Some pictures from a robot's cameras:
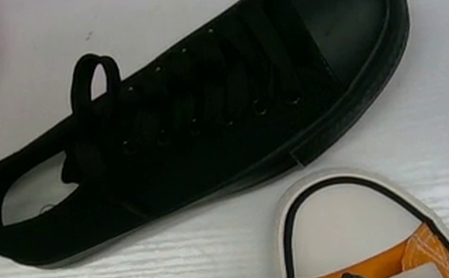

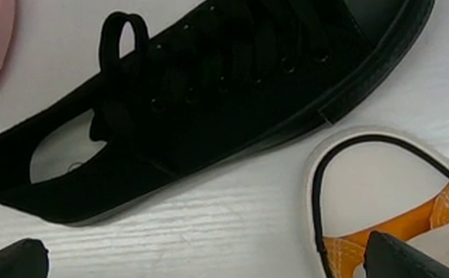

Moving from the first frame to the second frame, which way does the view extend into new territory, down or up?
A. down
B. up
A.
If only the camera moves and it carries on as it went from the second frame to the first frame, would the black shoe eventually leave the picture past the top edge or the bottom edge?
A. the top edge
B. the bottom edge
B.
